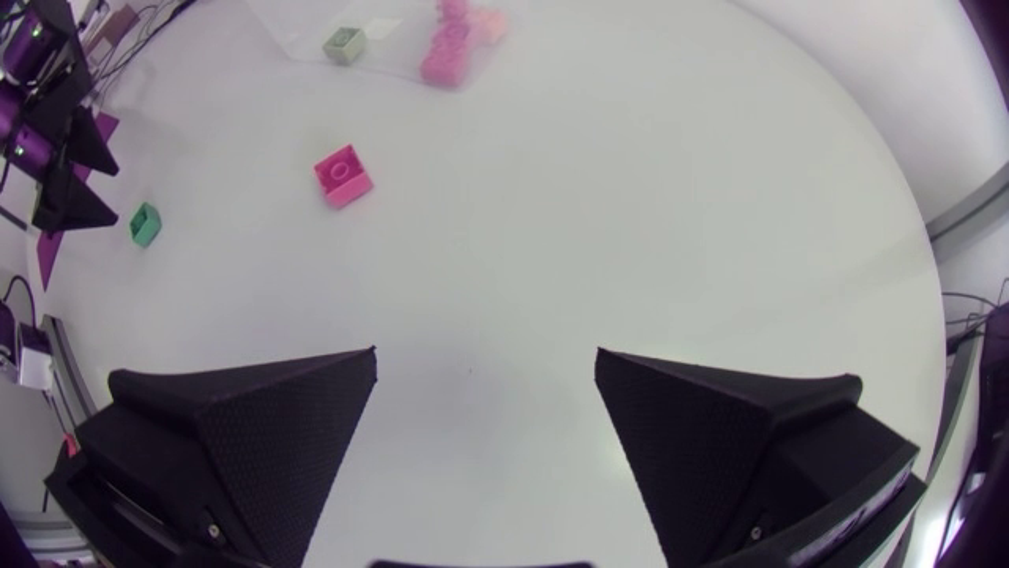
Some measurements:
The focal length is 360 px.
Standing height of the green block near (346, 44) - 2.6 centimeters
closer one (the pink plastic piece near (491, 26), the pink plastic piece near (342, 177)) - the pink plastic piece near (342, 177)
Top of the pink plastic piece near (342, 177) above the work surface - 2.3 centimeters
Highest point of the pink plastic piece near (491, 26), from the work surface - 2.9 centimeters
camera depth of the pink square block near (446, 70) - 25.3 centimeters
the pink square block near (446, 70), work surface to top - 2.5 centimeters
